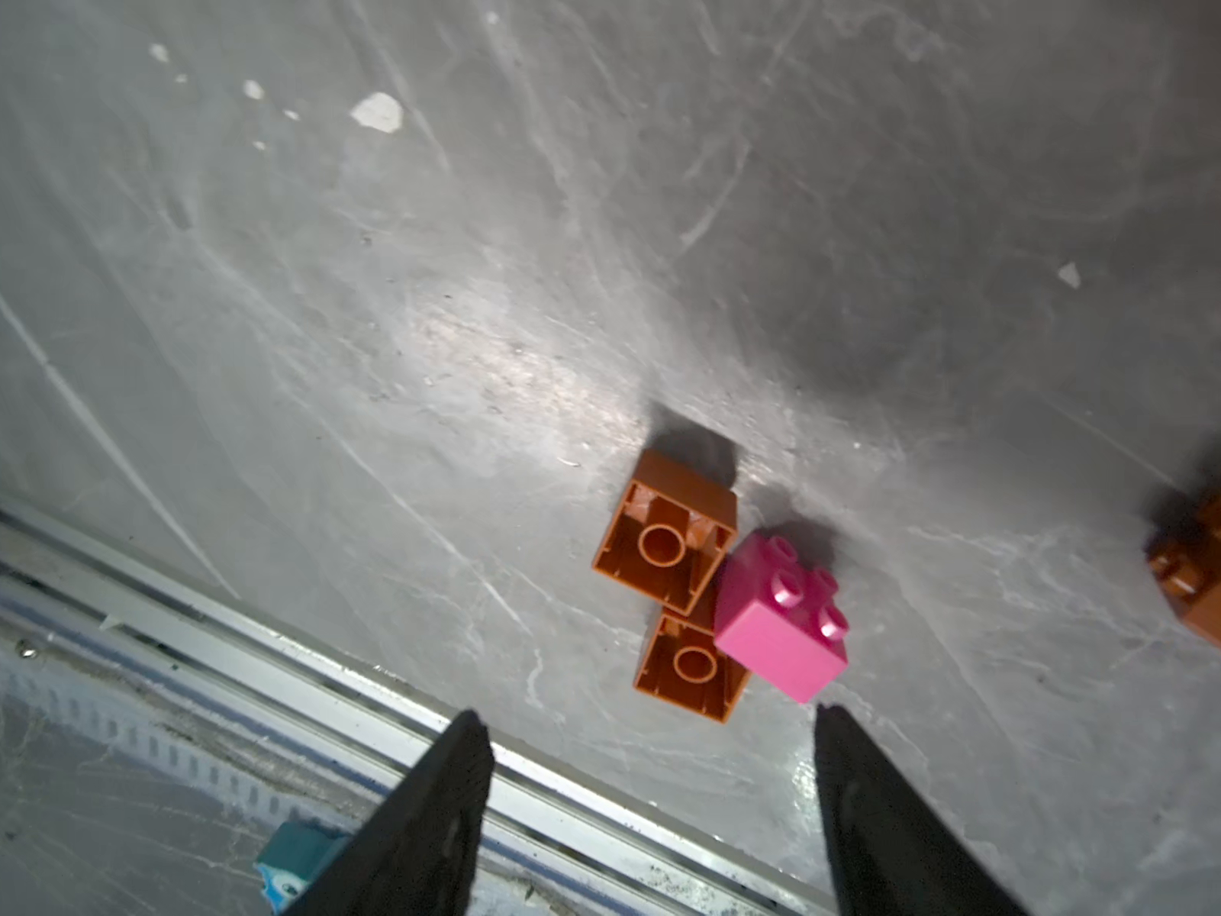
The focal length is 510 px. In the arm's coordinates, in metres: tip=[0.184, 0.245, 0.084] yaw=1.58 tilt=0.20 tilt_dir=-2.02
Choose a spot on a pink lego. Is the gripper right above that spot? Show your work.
Pink lego: pixel (782, 627)
Going straight down, the gripper lands at: (684, 559)
Gap right in the image ≈ 0.028 m
Gap up in the image ≈ -0.009 m
Image right, in the arm's axes = (cos(yaw), sin(yaw)) = (cos(1.58), sin(1.58)) = (-0.009, 1.000)
Image up, in the arm's axes = (-sin(yaw), cos(yaw)) = (-1.000, -0.009)
Move = gap right × image right + gap up × image up = 0.028 × (-0.009, 1.000) + (-0.009) × (-1.000, -0.009) = (0.009, 0.028) m
Target = tip + move = (0.184, 0.245) + (0.009, 0.028) = (0.193, 0.273) m
Length of the move = √(0.009² + 0.028²) = 0.029 m
Lined up (within 0.02 m)? 0.029 ≥ 0.02, so no
